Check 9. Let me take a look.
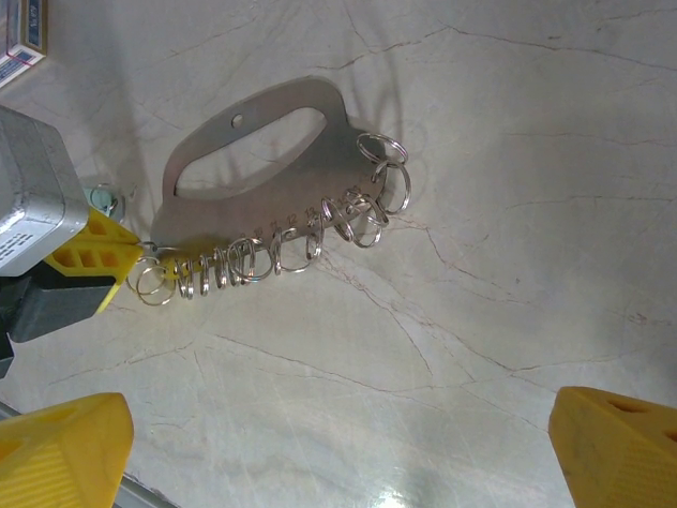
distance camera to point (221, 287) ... 22.0 cm.
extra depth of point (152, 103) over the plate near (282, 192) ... 5.6 cm.
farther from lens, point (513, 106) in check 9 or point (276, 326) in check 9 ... Point (276, 326) in check 9.
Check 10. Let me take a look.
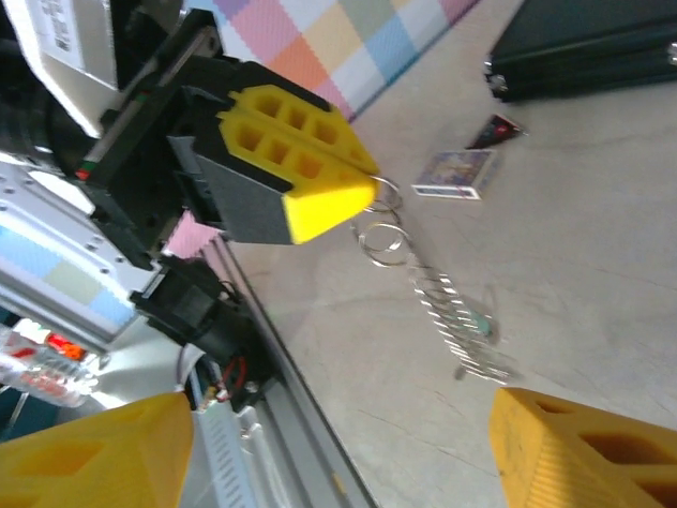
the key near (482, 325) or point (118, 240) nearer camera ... Point (118, 240).
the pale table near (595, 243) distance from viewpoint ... 35.1 cm.
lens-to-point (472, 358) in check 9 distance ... 16.0 cm.
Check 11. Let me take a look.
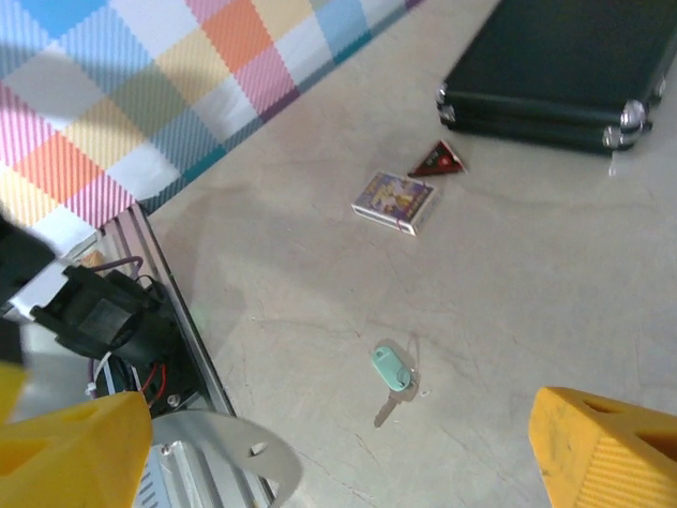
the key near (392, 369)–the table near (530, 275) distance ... 15.7 cm.
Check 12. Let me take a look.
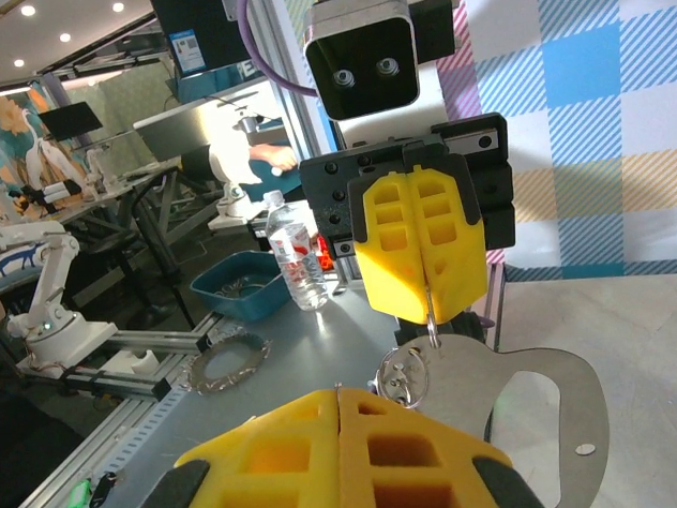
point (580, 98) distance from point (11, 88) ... 403.5 cm.
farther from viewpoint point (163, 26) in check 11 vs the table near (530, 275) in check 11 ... Point (163, 26) in check 11.
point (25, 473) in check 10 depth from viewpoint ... 6.3 cm.
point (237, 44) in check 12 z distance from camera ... 80.4 cm.
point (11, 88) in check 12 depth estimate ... 320.4 cm.
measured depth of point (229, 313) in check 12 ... 83.3 cm.
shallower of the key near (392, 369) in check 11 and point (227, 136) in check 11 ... The key near (392, 369) in check 11.
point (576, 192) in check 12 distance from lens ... 63.8 cm.
